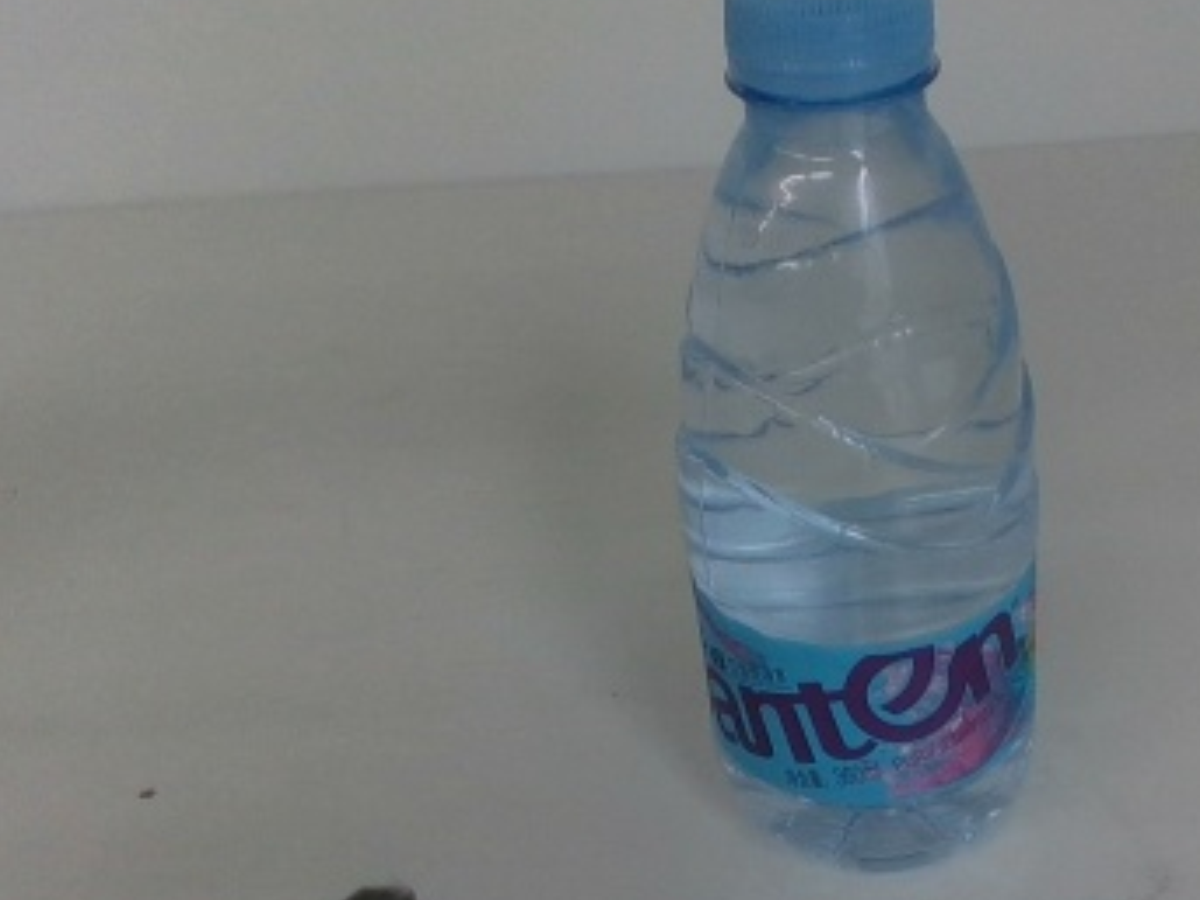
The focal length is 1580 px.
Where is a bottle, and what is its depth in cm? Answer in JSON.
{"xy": [855, 383], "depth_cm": 25.5}
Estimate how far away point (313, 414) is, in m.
0.488
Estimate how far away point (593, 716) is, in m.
0.367
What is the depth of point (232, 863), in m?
0.336
